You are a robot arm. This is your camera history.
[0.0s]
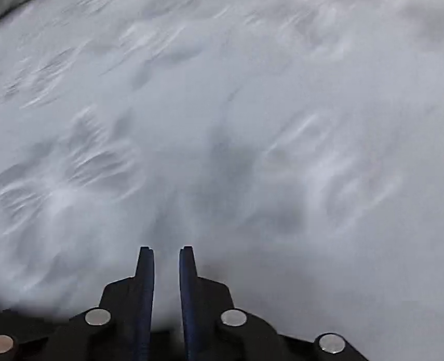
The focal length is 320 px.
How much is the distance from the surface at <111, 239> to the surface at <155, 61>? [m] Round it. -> 0.16 metres
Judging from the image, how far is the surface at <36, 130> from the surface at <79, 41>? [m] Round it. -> 0.14 metres
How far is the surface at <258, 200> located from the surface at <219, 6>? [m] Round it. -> 0.21 metres
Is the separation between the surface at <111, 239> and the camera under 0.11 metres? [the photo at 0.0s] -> no
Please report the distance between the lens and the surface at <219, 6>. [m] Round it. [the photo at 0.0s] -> 0.27 metres
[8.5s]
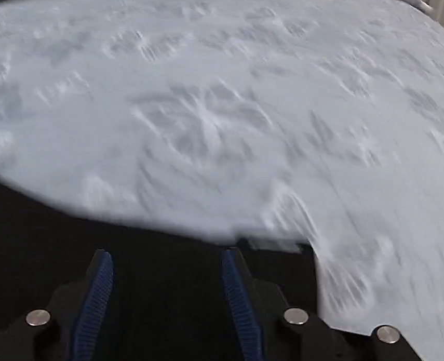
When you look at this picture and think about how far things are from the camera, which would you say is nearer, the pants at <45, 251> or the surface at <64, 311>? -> the surface at <64, 311>
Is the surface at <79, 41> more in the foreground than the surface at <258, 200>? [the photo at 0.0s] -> no
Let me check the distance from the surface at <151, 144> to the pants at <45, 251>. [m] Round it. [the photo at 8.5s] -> 0.14 metres
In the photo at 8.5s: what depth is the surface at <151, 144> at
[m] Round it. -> 0.29 metres
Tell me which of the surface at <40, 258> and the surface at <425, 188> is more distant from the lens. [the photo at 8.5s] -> the surface at <425, 188>
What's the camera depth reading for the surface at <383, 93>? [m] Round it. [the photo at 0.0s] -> 0.17 metres
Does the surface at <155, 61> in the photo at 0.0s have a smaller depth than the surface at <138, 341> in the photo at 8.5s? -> no
